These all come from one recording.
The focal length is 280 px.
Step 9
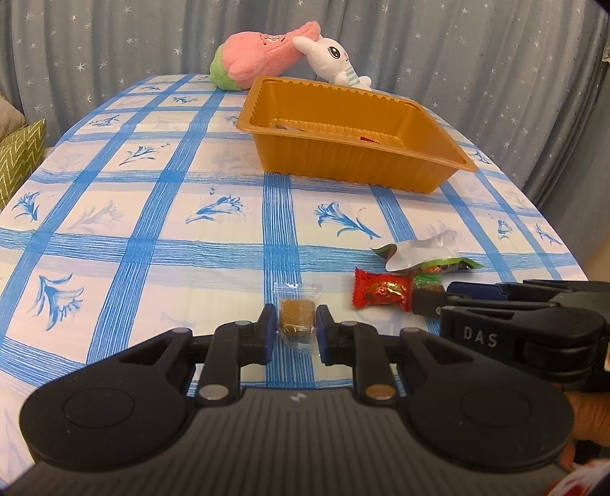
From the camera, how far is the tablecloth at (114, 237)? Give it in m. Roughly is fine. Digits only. 0.21
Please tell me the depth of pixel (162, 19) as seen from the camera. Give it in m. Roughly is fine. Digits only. 0.54
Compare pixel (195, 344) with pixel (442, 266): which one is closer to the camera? pixel (195, 344)
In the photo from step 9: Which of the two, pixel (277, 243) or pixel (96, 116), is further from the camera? pixel (96, 116)
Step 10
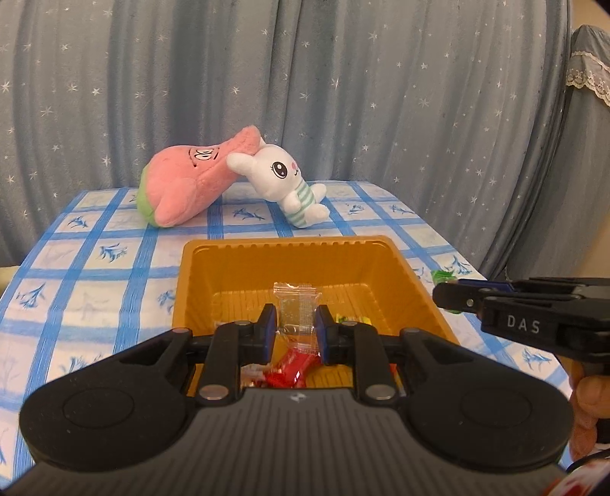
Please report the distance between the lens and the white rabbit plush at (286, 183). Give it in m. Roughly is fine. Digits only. 0.45
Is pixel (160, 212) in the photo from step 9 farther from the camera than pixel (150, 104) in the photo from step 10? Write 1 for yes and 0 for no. 0
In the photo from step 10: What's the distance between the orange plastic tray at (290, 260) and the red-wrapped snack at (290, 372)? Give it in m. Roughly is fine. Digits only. 0.15
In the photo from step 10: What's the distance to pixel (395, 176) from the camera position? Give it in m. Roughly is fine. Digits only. 0.84
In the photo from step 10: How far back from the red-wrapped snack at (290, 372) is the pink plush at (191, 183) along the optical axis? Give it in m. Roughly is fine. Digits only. 0.17
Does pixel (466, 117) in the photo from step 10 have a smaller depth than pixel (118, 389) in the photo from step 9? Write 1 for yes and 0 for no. 0
